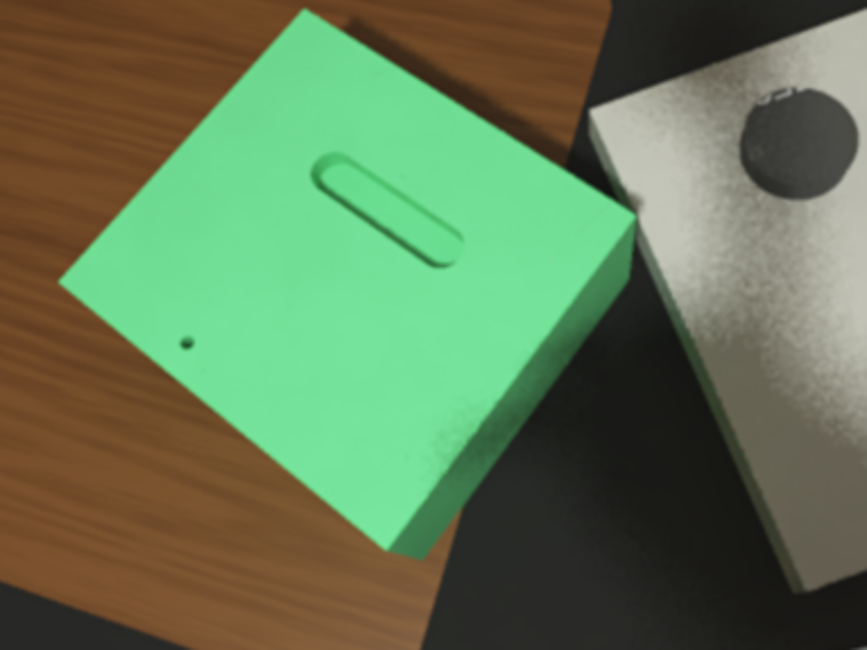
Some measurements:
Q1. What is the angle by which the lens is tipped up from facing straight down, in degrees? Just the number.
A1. 19

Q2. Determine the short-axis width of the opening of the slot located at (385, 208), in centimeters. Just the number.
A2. 1.6

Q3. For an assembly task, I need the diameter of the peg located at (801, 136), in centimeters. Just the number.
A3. 4.2

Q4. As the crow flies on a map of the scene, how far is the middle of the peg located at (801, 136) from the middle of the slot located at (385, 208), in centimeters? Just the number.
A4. 15.5

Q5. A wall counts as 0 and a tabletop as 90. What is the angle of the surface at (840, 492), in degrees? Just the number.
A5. 90

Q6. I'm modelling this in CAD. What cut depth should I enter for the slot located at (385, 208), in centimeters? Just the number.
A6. 1.0

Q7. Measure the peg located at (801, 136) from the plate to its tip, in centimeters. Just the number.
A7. 1.2

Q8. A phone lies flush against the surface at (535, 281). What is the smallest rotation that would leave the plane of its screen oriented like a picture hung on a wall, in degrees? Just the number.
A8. 90

